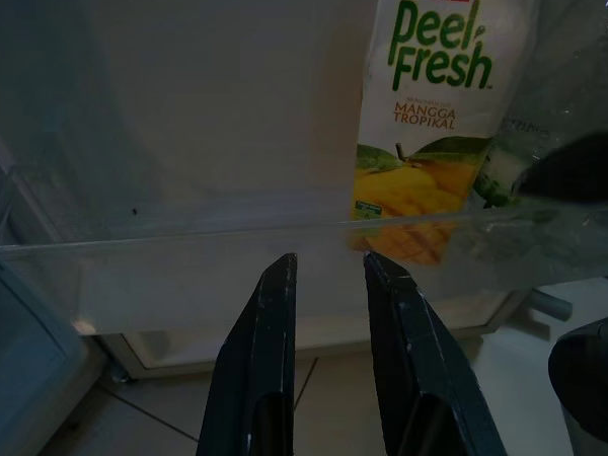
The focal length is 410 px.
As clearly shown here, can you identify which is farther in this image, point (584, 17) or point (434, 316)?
point (584, 17)

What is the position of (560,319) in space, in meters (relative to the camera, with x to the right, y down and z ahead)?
(0.418, 0.149, 0.662)

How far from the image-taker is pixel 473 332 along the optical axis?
0.623 metres

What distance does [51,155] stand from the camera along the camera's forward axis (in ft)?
0.878

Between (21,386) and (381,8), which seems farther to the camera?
(21,386)

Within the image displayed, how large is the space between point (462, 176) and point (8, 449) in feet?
1.796

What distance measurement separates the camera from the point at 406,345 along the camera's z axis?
74 mm

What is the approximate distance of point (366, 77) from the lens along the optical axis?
8.52 inches

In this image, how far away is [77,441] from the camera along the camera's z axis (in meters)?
0.533

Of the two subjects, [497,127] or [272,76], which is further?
[272,76]

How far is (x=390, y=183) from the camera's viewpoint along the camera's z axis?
0.258m

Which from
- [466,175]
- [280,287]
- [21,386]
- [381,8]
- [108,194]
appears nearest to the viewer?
[280,287]

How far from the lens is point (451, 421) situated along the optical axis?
0.212ft

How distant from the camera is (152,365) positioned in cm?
53.0

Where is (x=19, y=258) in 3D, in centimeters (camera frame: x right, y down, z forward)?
(-14.4, 1.6, 20.9)

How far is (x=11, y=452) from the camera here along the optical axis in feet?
1.519

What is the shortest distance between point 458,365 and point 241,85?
24.9 cm

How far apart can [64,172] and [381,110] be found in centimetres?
21.6

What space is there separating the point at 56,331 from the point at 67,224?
26.7 cm

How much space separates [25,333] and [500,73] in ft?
1.733

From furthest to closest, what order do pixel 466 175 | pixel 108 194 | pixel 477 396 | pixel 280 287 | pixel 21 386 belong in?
pixel 21 386 > pixel 108 194 > pixel 466 175 > pixel 280 287 > pixel 477 396

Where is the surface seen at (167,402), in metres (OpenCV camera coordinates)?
(-0.189, 0.243, 0.572)

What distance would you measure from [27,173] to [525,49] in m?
0.282
